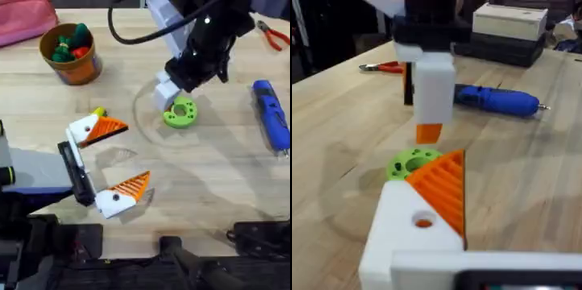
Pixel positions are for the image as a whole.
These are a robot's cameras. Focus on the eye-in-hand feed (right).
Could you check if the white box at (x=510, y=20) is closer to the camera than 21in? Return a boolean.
false
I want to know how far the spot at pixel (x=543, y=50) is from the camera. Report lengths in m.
Somewhere near 0.859m.
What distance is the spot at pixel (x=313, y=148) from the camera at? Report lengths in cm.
Approximately 48.9cm.
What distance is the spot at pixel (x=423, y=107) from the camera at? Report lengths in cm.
Approximately 29.4cm.
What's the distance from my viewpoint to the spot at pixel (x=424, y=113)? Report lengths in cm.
29.9cm.
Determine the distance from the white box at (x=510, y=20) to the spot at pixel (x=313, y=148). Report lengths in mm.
Around 593mm.
